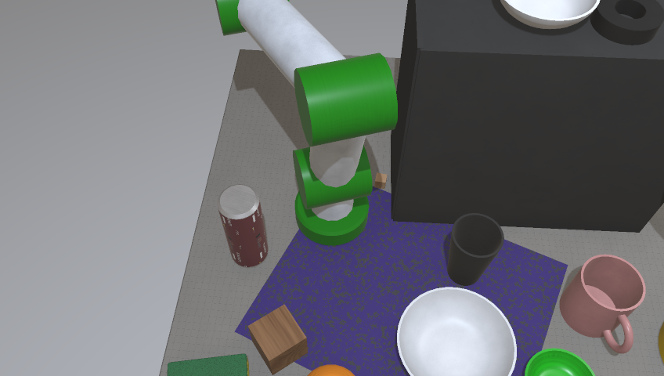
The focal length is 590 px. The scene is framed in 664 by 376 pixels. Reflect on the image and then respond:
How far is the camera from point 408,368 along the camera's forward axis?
71.3 cm

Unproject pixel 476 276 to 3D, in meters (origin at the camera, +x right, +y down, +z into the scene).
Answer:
(0.193, 0.119, 0.792)

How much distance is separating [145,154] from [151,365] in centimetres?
73.9

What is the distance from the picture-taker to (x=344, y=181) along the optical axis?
75.1cm

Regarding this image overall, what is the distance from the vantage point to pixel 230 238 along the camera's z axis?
0.78m

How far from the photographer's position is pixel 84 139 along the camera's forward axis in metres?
2.05

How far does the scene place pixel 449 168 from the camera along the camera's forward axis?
2.517 ft

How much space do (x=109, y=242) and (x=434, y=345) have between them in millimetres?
1327

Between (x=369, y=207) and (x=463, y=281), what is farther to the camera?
(x=369, y=207)

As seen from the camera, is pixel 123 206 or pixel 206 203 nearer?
pixel 206 203

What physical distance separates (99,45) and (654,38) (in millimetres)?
2154

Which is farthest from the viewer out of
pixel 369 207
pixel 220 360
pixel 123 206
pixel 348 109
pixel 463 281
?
pixel 123 206

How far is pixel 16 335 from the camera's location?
164.1 cm

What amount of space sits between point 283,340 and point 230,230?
152 mm

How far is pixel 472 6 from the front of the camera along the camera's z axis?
0.65 m

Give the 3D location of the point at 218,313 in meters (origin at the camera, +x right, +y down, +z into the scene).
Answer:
(-0.153, 0.169, 0.794)

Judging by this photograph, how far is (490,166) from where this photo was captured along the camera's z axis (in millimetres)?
760
